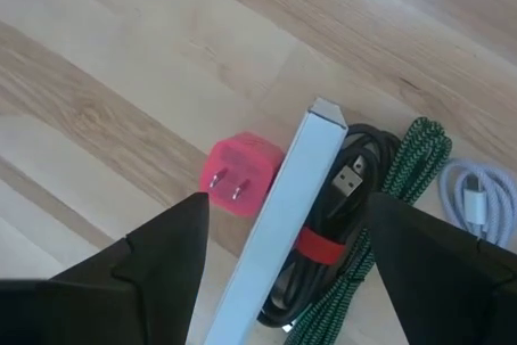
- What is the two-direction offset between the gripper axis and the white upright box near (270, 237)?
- The in-plane displacement from the gripper axis to the white upright box near (270, 237) amounts to 0.5 centimeters to the left and 2.3 centimeters down.
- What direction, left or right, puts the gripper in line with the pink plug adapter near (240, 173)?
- left
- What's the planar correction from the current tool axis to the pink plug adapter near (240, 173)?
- The in-plane displacement from the gripper axis to the pink plug adapter near (240, 173) amounts to 1.7 centimeters to the left and 2.3 centimeters down.
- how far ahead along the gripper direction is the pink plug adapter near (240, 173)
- Approximately 7.0 centimeters.
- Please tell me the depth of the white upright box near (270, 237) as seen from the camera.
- The camera is 13.4 centimeters from the white upright box near (270, 237).
